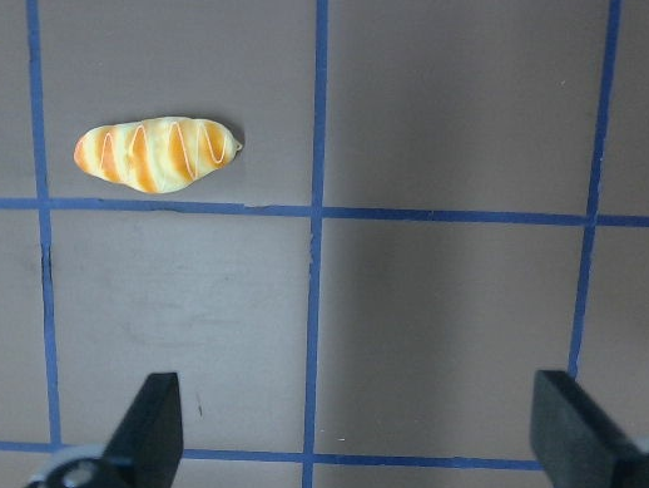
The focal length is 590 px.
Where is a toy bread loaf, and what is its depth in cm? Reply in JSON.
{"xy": [160, 153], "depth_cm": 46.5}
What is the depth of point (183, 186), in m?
0.48
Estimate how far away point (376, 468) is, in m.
0.56
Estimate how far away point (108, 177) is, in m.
0.48
